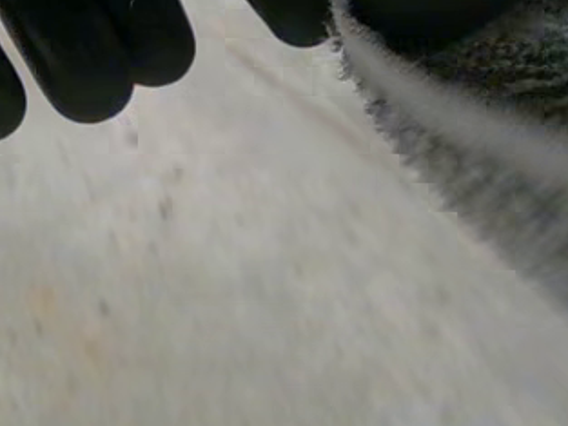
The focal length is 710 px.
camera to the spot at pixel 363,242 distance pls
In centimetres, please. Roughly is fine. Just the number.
63
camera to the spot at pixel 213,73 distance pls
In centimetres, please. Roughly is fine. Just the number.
71
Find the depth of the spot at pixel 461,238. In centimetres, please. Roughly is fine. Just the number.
62
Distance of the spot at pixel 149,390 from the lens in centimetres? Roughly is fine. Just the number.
60
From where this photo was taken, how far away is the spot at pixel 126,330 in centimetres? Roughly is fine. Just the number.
62
